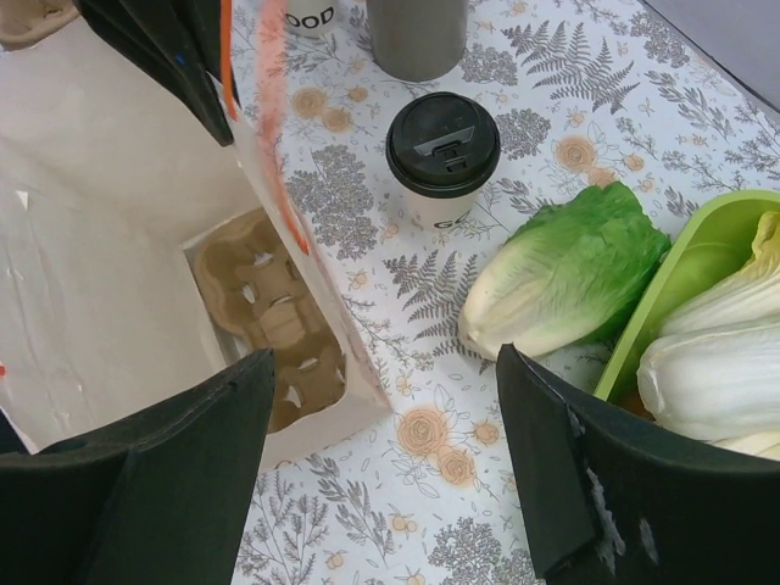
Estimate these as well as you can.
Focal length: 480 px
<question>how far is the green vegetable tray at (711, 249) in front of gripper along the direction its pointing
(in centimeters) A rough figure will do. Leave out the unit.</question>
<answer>23</answer>
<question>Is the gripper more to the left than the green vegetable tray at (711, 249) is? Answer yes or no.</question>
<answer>Yes.</answer>
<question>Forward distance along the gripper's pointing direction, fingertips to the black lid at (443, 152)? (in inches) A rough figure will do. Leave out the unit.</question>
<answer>9</answer>
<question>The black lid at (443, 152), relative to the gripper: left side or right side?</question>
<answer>right</answer>
